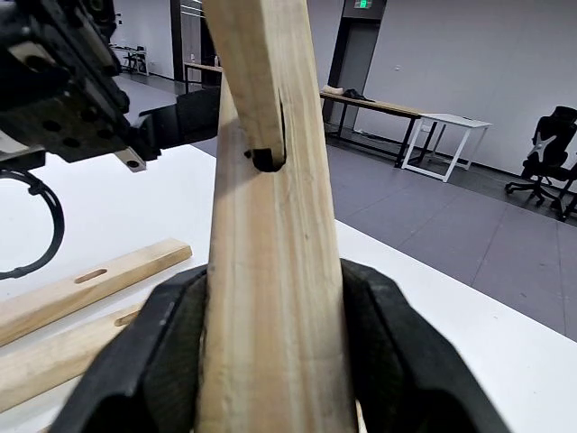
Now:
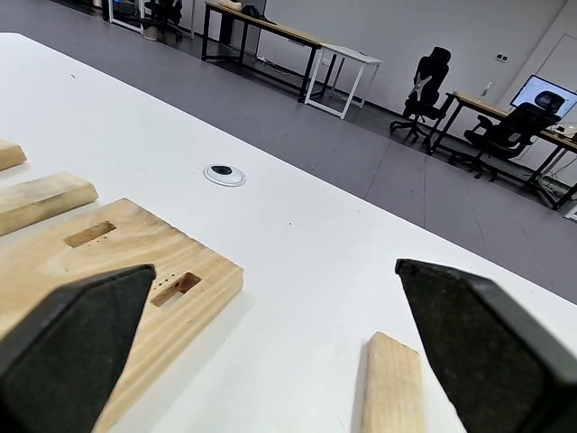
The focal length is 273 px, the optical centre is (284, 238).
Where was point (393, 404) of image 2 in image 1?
out of view
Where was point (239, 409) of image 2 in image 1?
out of view
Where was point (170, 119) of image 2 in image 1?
hidden
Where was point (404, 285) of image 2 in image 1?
on the gripper
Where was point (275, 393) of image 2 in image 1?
out of view
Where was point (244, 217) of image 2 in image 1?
hidden
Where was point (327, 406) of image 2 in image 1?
out of view
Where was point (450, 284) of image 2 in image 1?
on the gripper
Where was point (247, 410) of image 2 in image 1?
out of view
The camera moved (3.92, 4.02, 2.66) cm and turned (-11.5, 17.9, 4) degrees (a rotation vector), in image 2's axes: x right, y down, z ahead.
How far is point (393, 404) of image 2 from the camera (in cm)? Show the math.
Same point in image 1: out of view, so can't triangulate
Depth by eye ≈ 17.7 cm
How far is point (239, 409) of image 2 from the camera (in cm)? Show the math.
Same point in image 1: out of view, so can't triangulate
Depth by eye ≈ 16.9 cm
